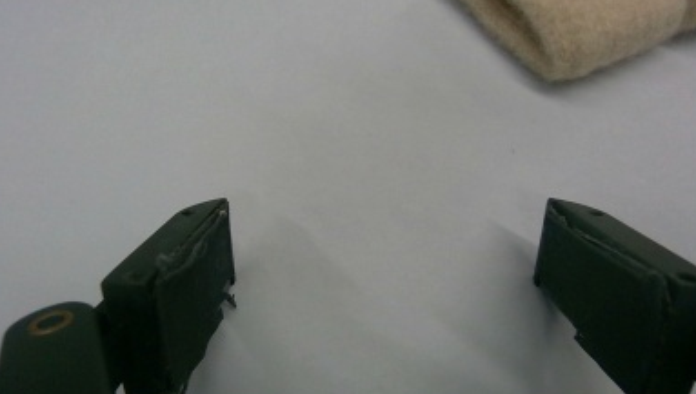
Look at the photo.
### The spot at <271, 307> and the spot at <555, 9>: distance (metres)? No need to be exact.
0.13 m

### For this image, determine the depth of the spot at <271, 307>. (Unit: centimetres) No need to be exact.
10 cm

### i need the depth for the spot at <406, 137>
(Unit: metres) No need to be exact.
0.13 m

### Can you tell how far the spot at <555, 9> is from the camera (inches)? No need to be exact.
5 in

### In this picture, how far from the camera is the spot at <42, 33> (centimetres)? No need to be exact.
15 cm

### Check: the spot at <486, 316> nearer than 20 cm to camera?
yes

